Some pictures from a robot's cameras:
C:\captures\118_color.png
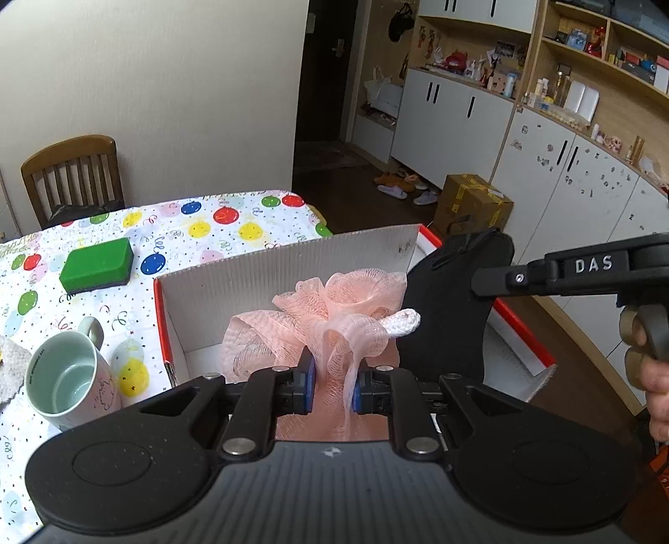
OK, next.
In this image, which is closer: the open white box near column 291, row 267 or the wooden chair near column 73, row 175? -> open white box
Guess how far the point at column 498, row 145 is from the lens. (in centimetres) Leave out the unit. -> 148.4
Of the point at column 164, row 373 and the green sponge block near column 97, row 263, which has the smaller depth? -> point at column 164, row 373
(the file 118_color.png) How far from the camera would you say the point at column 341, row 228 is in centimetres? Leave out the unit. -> 178.8
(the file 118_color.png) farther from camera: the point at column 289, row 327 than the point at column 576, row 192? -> nope
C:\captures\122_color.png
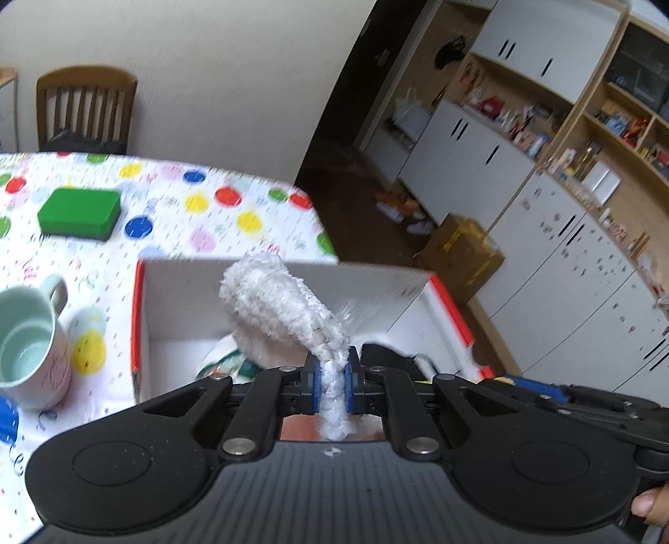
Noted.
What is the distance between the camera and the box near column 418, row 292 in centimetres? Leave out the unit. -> 31.9
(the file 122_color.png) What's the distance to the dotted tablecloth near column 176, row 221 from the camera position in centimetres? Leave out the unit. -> 35.9
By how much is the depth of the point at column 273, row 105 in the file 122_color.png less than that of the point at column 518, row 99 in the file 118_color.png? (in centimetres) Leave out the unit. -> 27.5
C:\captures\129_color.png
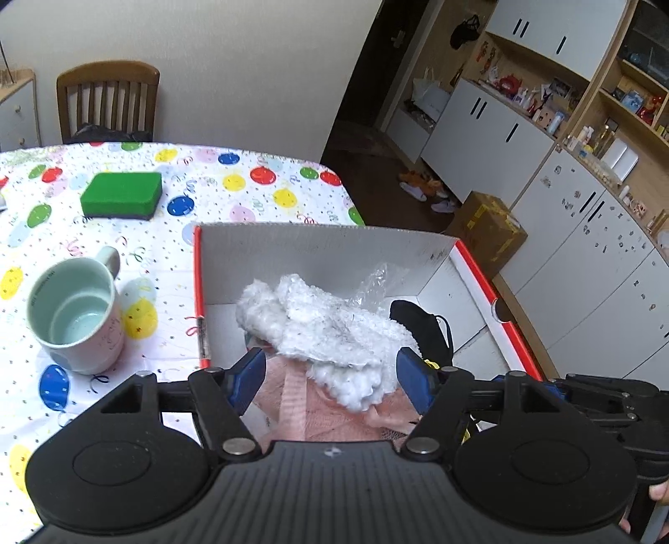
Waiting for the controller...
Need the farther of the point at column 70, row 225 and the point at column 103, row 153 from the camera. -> point at column 103, row 153
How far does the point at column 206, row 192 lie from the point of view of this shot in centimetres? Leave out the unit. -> 40.1
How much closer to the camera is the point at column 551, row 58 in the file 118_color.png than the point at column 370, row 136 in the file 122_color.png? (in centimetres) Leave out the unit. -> 161.5
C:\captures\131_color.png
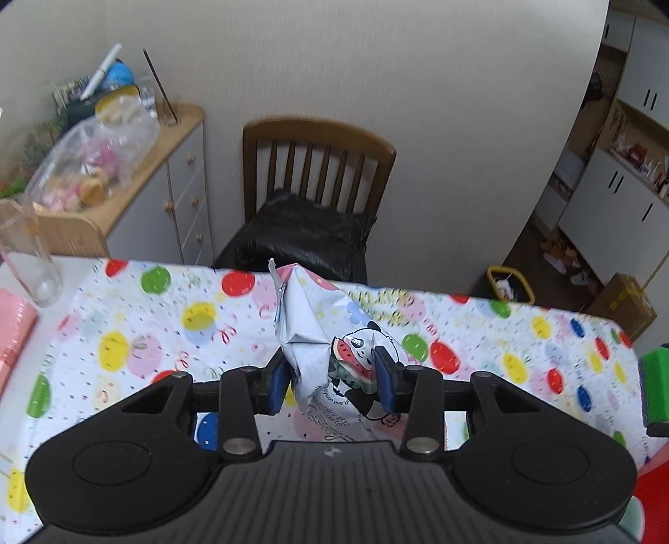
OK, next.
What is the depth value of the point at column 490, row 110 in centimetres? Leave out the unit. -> 78.4
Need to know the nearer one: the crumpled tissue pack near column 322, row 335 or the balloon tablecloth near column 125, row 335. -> crumpled tissue pack
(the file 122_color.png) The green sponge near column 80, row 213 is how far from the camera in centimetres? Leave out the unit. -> 26.5
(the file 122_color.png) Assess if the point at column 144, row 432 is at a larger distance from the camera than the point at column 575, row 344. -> nope
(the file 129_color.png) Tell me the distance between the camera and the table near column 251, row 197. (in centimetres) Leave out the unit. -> 42.3
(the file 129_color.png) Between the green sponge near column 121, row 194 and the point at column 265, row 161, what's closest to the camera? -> green sponge near column 121, row 194
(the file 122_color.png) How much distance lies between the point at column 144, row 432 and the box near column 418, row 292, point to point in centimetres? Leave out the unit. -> 29.6
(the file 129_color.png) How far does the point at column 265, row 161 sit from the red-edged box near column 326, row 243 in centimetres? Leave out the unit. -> 29.6
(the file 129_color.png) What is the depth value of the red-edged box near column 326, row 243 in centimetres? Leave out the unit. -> 27.6
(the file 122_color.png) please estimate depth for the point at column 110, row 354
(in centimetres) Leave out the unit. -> 22.1
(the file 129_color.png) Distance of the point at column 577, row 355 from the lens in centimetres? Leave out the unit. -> 122.3
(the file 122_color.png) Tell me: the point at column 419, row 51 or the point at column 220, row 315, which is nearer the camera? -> point at column 220, row 315
